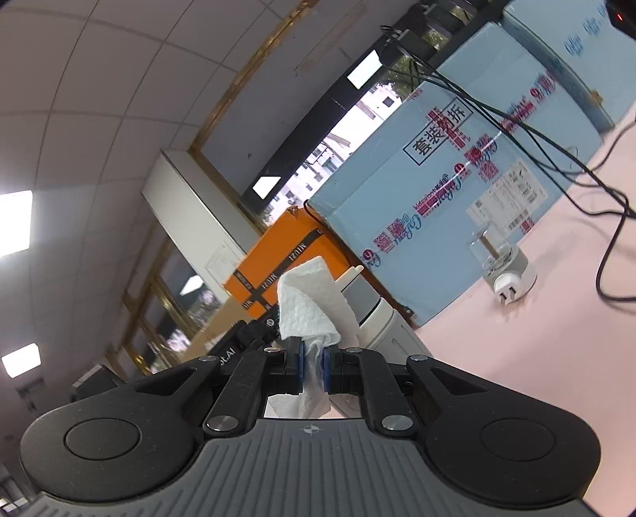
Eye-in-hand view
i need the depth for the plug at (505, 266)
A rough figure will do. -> 0.3 meters
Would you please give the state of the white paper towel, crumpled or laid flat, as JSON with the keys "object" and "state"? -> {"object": "white paper towel", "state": "crumpled"}
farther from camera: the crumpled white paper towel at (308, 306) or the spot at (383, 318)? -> the spot at (383, 318)
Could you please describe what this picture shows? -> A black gripper holds something white in a tilted indoor view, with blue and orange boxes, black cables and a plug around a pink surface, and lit ceiling panels overhead.
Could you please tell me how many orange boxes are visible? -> There is one orange box.
